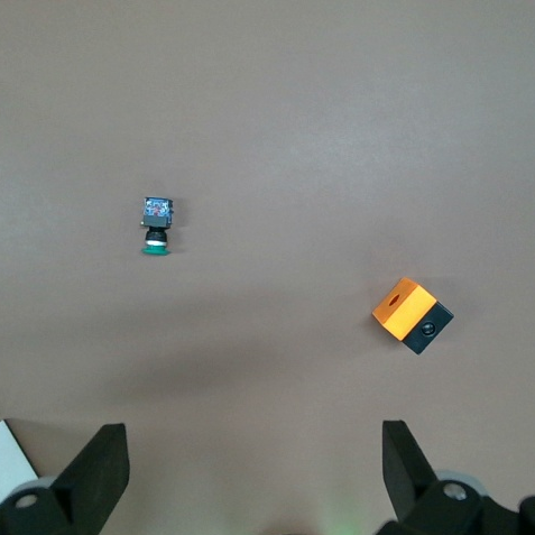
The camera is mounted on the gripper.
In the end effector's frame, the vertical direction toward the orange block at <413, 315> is down.
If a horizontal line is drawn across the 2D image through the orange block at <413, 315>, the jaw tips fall below it.
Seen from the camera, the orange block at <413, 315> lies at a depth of 568 millimetres.
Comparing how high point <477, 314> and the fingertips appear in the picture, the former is higher.
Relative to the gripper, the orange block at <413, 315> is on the right.
